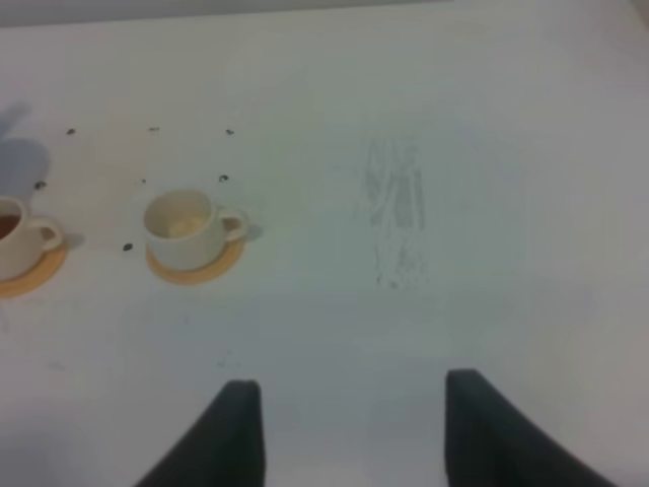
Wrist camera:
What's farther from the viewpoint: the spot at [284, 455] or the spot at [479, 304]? spot at [479, 304]
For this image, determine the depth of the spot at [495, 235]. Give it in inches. 17.7
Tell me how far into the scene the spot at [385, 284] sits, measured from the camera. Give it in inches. 16.9
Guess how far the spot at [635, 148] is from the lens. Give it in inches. 19.6
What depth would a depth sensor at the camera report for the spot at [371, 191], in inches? 19.4
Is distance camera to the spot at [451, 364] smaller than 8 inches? no
